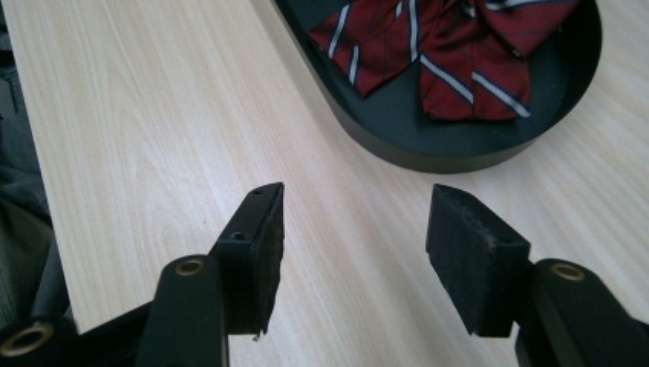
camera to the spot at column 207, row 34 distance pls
24.7 cm
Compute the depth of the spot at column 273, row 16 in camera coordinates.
24.5 cm
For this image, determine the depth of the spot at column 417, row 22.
21.5 cm
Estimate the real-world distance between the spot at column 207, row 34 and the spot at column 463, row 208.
23.6 cm
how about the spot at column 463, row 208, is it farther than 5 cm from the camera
yes
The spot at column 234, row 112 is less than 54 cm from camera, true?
yes
